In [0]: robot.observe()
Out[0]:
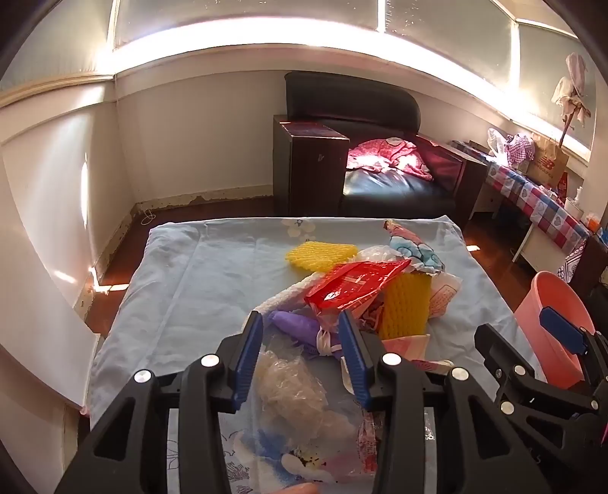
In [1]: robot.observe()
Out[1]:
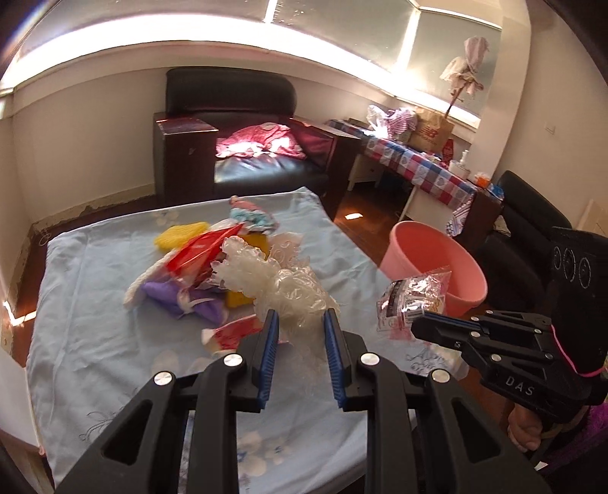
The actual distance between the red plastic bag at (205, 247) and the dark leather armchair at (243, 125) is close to 45.0 inches.
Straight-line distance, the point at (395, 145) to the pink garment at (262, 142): 37.3 inches.
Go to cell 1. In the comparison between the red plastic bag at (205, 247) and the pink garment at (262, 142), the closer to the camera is the red plastic bag.
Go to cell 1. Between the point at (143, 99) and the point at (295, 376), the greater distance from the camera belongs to the point at (143, 99).
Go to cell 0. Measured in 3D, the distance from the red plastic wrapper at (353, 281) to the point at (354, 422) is 4.8 inches.
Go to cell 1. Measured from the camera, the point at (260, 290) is 5.5 inches away.
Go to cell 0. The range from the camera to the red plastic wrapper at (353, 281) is 7.6 inches.
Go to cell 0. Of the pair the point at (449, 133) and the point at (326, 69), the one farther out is the point at (449, 133).
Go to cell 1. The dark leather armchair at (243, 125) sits 43.1 inches from the camera.
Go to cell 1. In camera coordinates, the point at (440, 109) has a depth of 60.2 inches.
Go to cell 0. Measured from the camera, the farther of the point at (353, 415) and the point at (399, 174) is the point at (399, 174).
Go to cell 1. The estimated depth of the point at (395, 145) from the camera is 56.0 inches.
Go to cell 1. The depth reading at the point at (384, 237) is 56.6 inches.
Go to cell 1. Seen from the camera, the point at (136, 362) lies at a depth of 6.9 inches.
